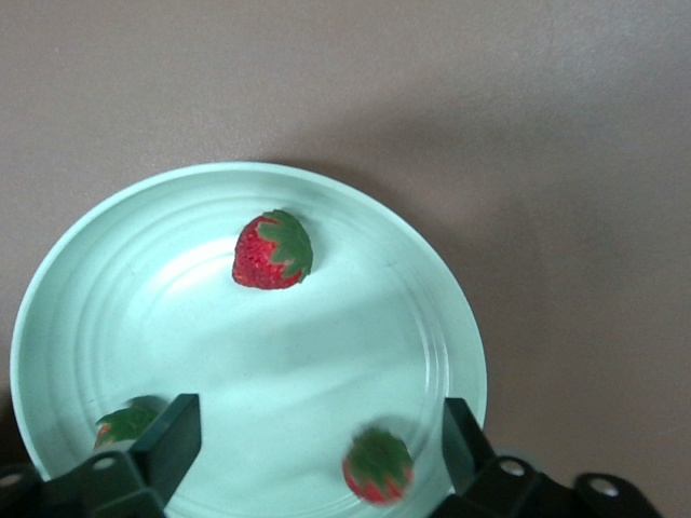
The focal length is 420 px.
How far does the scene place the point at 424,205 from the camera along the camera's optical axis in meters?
0.19

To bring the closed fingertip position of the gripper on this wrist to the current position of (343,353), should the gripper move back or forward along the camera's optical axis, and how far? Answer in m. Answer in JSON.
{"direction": "forward", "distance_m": 0.030}

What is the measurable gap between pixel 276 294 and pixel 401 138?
0.09 meters

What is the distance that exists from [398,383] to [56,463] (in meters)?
0.16

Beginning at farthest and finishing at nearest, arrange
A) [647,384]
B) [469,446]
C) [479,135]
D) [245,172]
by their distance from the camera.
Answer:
[647,384]
[479,135]
[245,172]
[469,446]

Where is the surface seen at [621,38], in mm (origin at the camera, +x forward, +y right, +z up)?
(172, 113, 94)

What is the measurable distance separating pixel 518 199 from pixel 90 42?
0.19 metres

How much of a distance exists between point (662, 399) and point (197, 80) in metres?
0.27

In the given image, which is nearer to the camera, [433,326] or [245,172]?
[245,172]

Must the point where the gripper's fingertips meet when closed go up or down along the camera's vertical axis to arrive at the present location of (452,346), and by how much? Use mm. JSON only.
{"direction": "up", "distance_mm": 26}

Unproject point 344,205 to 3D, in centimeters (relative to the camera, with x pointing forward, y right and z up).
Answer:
(16.7, -0.2, 2.3)

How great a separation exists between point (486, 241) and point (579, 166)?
0.05 m

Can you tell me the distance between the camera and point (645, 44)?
0.17m

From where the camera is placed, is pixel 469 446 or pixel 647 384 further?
pixel 647 384

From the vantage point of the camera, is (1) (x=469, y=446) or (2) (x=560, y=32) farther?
(2) (x=560, y=32)

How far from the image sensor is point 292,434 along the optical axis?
20.2cm

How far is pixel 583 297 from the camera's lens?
0.20m

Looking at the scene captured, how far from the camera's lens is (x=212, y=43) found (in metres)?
0.17

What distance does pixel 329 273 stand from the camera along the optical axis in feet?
0.61

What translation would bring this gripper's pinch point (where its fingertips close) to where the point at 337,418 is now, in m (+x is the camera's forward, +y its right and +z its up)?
(0.036, 0.005, -0.012)

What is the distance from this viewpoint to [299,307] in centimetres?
19.0

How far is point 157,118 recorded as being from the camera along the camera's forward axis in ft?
0.58

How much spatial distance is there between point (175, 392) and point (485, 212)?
0.546 feet

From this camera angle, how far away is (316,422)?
201 mm

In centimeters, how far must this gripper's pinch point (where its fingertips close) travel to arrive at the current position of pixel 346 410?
3.7

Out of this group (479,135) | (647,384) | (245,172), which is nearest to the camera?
(245,172)

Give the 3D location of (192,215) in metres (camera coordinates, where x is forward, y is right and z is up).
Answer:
(0.176, -0.066, 0.020)
